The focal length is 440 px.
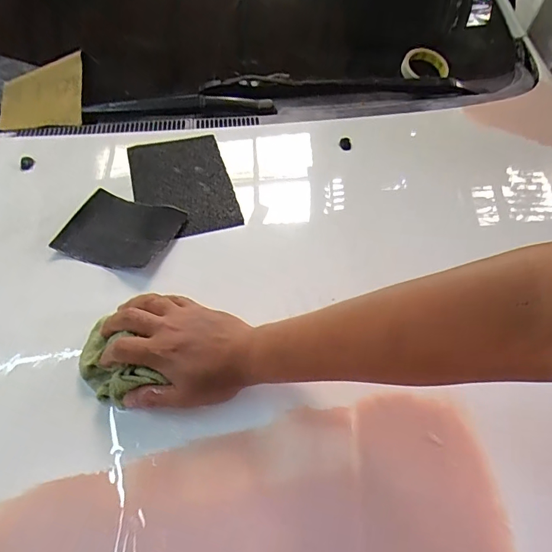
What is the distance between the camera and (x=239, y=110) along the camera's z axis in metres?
0.839

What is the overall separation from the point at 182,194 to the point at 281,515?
0.441 metres

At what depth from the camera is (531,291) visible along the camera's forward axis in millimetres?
265

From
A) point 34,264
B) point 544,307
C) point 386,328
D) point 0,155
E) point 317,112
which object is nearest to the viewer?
point 544,307

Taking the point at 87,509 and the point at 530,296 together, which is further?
the point at 87,509

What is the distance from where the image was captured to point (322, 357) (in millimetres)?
365

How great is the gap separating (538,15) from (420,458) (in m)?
2.425

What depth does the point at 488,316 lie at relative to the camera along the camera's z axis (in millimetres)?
283

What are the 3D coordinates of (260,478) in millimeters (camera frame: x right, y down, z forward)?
(-14, 185, 394)

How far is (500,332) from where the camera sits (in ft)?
0.921

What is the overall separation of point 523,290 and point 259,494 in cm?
27.8

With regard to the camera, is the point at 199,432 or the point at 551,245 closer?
the point at 551,245

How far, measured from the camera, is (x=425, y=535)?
0.377 metres

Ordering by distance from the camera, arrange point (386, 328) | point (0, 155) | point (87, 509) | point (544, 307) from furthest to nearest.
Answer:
point (0, 155) → point (87, 509) → point (386, 328) → point (544, 307)

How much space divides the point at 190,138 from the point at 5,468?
53.8cm

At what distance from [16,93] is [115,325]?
61.1 centimetres

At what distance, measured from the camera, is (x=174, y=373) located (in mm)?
415

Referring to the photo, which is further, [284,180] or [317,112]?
[284,180]

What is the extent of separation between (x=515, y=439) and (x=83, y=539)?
0.419 m

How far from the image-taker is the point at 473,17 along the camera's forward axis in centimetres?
234.0

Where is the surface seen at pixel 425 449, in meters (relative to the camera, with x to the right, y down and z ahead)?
(0.146, 0.169, 0.419)

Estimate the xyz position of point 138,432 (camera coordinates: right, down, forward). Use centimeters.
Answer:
(-12.9, 14.8, 41.2)

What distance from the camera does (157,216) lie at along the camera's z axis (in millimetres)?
607
